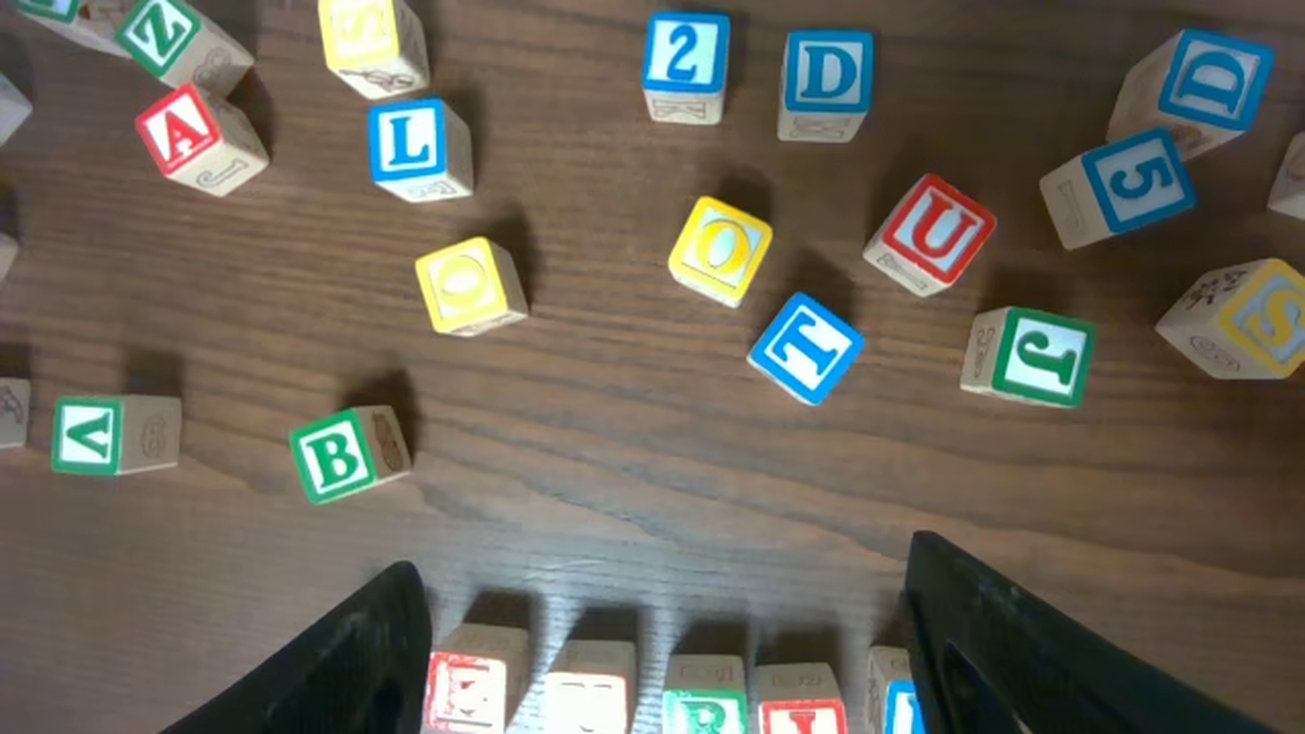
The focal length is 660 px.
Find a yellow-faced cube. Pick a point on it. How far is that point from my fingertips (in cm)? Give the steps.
Where the fingertips would meet: pixel (643, 606), depth: about 9.5 cm
Yellow-faced cube: pixel (722, 245), depth: about 23.9 cm
Ahead = object depth - fingertip depth = 23.9 - 9.5 = 14.4 cm
Right of the fingertips: about 2.8 cm
Down from the fingertips: about -7.7 cm
Straight-line distance = sqrt(ahead^2 + right^2 + down^2) = sqrt(14.4^2 + 2.8^2 + (-7.7)^2) = 16.6 cm
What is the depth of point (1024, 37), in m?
0.259
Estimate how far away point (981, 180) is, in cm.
25.9
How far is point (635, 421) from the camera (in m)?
0.271
